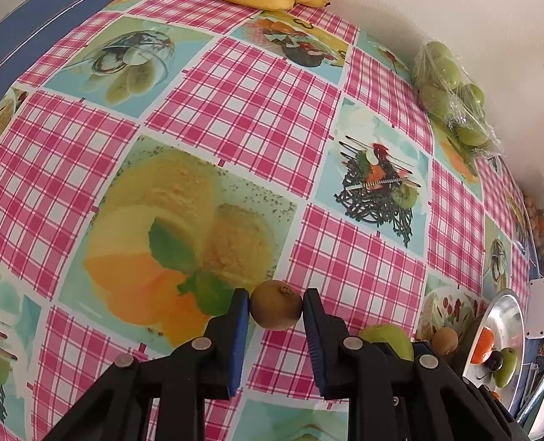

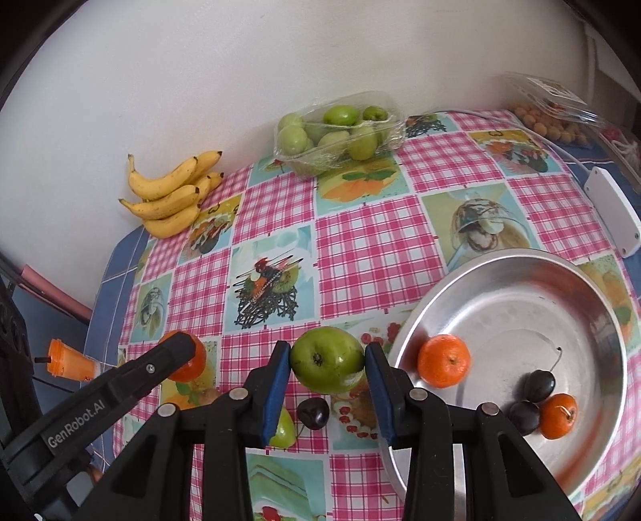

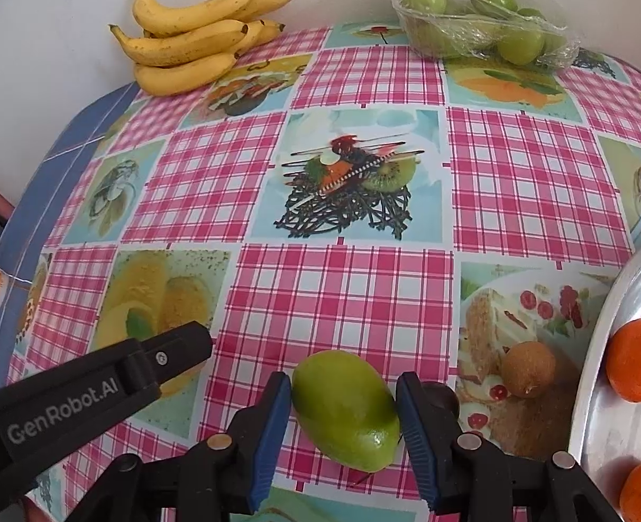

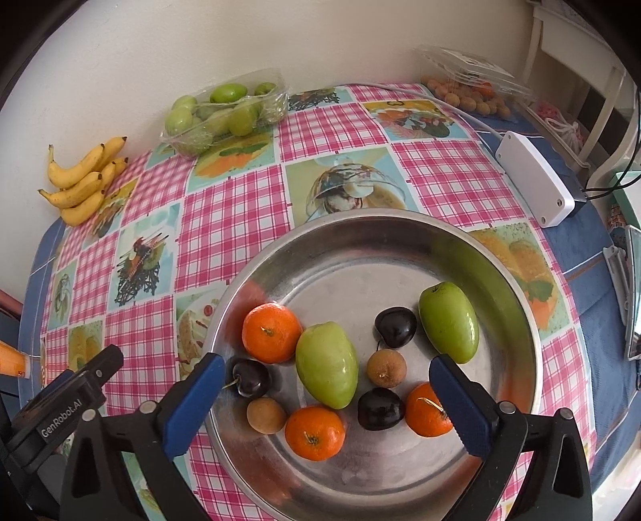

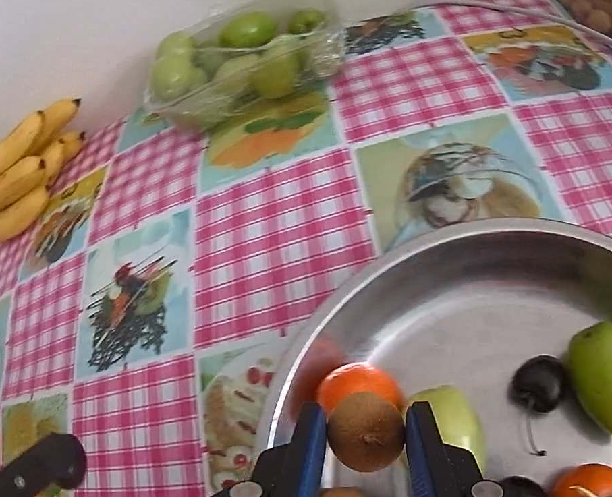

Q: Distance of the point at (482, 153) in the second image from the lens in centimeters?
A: 25 cm
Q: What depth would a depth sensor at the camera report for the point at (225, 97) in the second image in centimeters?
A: 30 cm
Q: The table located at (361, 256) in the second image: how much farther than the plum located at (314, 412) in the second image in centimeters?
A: 7 cm
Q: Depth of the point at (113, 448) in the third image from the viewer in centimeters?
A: 15 cm
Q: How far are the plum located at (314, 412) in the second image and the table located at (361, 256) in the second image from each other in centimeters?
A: 15 cm
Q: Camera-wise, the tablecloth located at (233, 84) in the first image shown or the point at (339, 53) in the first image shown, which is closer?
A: the tablecloth located at (233, 84) in the first image shown
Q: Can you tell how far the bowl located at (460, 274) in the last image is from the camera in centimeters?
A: 20 cm
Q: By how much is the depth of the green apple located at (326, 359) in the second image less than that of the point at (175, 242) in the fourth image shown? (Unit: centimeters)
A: 12 cm
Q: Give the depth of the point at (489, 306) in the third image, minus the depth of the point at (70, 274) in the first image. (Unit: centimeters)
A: 4 cm
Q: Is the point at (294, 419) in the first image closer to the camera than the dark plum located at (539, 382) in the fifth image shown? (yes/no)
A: yes
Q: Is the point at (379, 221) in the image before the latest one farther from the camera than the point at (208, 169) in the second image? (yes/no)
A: no
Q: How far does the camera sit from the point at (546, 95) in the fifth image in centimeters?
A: 26 cm
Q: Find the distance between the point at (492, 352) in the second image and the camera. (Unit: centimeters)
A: 16 cm
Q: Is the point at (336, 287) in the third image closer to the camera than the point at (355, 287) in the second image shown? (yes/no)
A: yes
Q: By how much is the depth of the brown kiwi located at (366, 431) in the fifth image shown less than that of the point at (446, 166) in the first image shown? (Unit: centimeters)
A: 13 cm
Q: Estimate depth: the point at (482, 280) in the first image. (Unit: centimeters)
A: 22 cm
